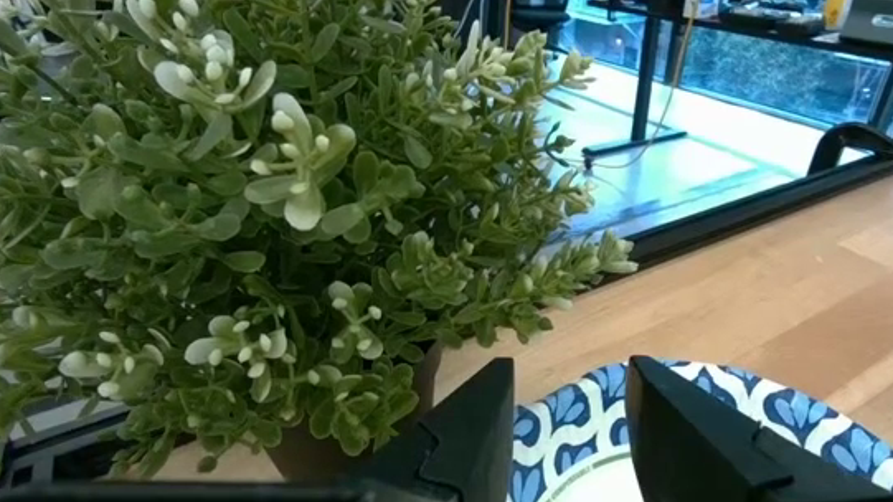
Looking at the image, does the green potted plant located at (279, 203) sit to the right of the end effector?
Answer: no
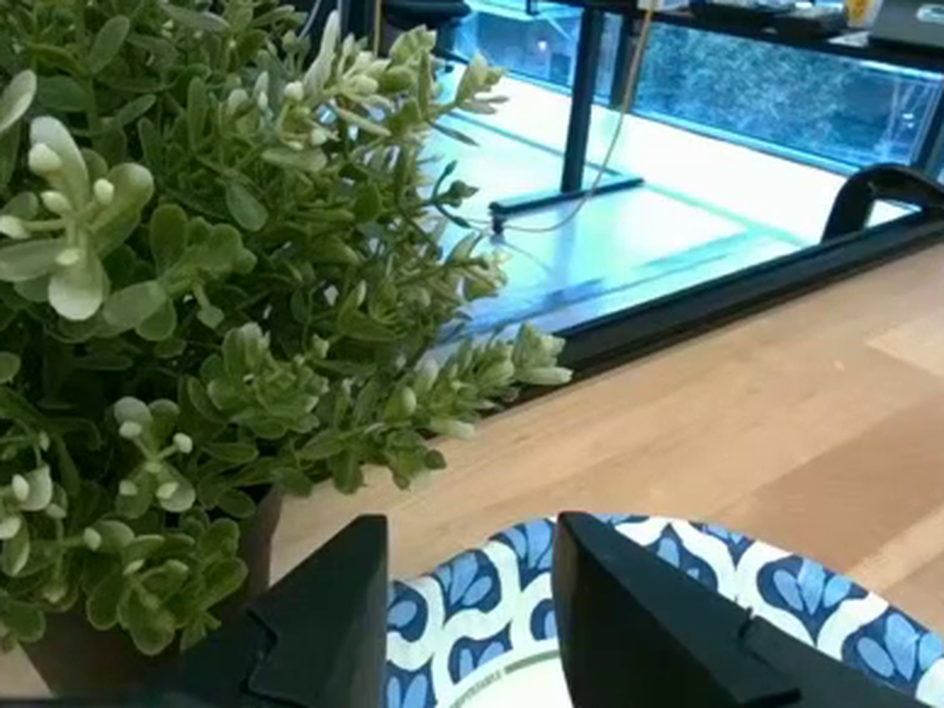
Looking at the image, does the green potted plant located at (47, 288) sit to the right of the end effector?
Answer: no
